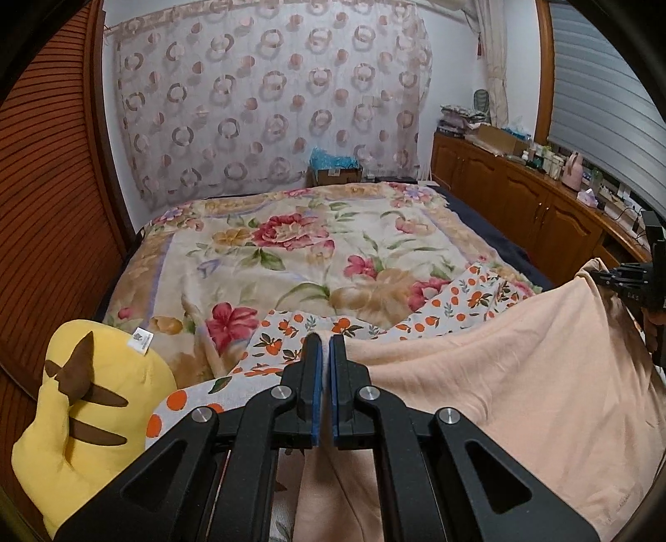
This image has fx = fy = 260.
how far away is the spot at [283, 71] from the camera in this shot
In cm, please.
around 123cm

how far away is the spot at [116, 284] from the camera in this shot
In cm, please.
around 55cm

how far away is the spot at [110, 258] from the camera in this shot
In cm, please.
around 66cm

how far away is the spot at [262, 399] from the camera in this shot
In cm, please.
around 7cm

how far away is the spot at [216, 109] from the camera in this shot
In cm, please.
around 126cm

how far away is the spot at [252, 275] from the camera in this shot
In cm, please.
around 64cm

